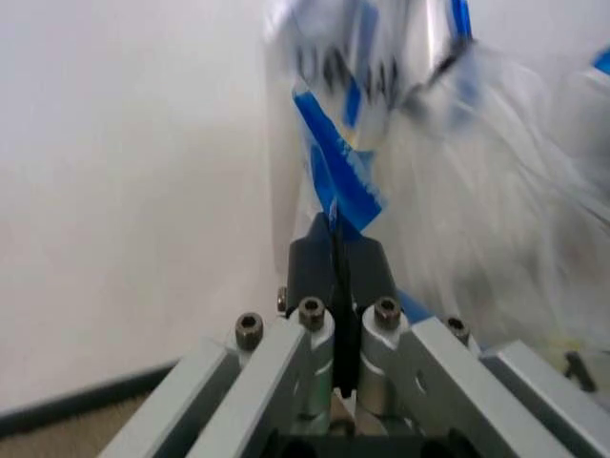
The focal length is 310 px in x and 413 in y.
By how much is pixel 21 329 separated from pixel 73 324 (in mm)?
65

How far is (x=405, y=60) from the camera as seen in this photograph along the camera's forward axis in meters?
0.344

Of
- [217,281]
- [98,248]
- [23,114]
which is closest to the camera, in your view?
[23,114]

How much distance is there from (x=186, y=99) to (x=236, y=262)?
8.27 inches

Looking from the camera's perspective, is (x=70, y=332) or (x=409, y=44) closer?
(x=409, y=44)

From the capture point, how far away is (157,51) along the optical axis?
0.328m

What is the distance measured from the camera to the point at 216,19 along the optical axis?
329 millimetres

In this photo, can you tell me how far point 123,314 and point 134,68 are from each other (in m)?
0.302

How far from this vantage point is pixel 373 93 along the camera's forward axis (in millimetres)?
344

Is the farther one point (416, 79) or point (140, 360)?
point (140, 360)

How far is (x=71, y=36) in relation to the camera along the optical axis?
0.303m

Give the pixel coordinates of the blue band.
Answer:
[338, 172]

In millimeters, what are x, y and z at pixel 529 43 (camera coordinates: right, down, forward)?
(326, -202, 451)

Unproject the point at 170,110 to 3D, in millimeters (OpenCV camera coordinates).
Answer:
(-158, -104, 360)

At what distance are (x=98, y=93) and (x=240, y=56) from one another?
156 millimetres

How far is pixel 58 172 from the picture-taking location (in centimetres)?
36.1

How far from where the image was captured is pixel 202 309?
53.2cm

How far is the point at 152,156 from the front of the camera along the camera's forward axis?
1.252ft
